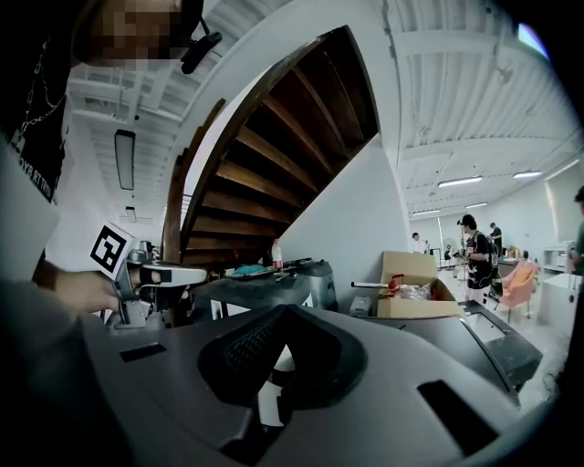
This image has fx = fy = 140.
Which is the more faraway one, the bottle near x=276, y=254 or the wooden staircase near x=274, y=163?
the wooden staircase
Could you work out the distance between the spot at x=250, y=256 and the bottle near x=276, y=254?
~127.7 cm
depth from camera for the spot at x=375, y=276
~136.3 cm
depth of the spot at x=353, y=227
~150.9 cm
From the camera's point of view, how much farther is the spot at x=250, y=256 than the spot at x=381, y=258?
~67.5 cm
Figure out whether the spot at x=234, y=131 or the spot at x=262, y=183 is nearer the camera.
the spot at x=234, y=131
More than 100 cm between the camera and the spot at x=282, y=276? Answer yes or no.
no
